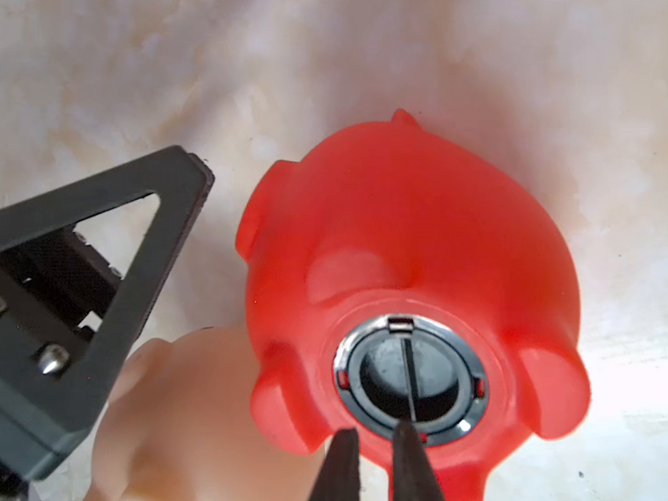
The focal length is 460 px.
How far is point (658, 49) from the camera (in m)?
0.164
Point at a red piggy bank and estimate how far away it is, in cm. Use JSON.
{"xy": [415, 298], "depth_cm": 11.6}
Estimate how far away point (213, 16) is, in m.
0.244
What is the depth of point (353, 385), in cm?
13.2
